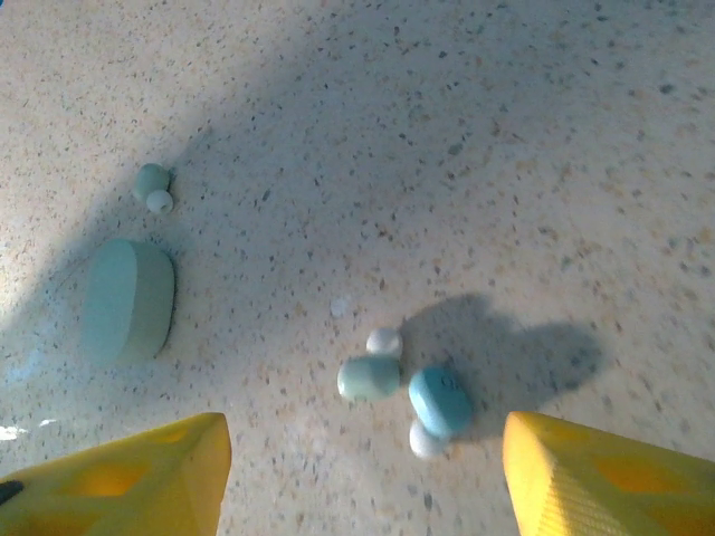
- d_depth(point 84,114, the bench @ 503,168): 14.0 cm
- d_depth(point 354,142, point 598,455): 10.6 cm
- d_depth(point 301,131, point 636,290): 6.9 cm
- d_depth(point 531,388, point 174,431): 4.9 cm
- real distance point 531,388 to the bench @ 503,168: 7.1 cm
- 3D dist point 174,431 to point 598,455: 7.4 cm
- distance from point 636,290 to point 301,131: 14.1 cm
